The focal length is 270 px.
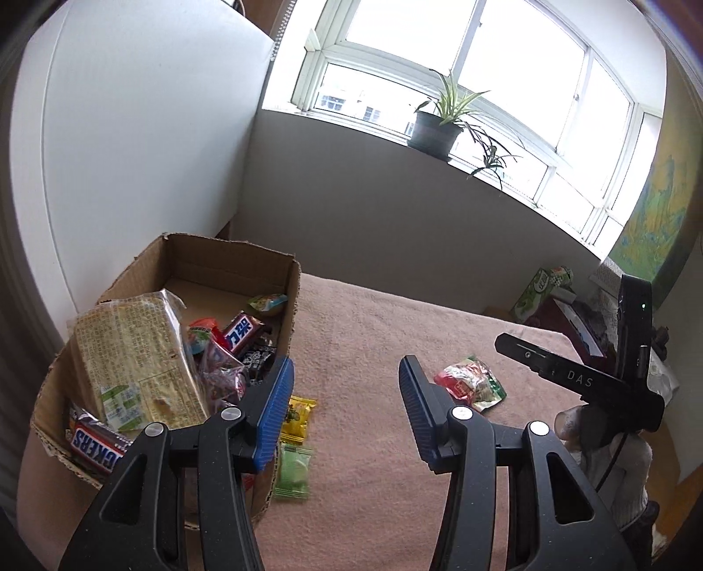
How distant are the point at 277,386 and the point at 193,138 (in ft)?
1.452

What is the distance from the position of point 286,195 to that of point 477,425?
29.89 inches

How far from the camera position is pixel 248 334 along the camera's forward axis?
22.7 cm

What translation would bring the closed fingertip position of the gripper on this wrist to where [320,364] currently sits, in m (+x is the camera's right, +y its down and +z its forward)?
(-0.026, 0.037, 0.129)

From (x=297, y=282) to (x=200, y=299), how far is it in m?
0.119

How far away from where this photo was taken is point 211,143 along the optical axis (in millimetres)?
415

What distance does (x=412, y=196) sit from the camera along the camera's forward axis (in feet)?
2.403

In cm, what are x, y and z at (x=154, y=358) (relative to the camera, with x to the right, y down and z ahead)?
(-11.9, 4.2, 13.3)

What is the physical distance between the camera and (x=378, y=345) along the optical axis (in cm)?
30.4

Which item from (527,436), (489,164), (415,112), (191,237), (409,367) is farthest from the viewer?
(415,112)

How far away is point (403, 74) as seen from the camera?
1043 mm

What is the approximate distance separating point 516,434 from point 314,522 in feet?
0.523

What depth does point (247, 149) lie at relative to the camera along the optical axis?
62.7 centimetres

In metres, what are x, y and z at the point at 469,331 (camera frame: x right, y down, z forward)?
(0.187, 0.062, 0.379)

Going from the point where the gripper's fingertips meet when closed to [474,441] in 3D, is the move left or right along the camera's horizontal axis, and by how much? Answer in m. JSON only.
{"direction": "right", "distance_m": 0.035}

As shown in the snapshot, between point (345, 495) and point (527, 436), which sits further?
point (345, 495)

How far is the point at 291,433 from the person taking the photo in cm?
18.7

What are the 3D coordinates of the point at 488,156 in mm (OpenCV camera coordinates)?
(337, -319, 517)

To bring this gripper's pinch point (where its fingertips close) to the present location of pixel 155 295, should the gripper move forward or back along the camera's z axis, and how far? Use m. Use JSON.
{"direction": "forward", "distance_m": 0.020}

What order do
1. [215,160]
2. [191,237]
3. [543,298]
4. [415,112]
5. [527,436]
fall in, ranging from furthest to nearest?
[543,298] → [415,112] → [215,160] → [191,237] → [527,436]

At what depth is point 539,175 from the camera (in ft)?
4.452

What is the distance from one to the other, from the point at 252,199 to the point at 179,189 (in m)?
0.378

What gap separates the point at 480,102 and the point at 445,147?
91.8 cm

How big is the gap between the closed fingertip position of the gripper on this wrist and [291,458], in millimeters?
107

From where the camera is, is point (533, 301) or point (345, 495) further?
point (533, 301)

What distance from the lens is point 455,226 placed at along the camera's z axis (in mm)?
787

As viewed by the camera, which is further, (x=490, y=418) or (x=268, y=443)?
(x=490, y=418)
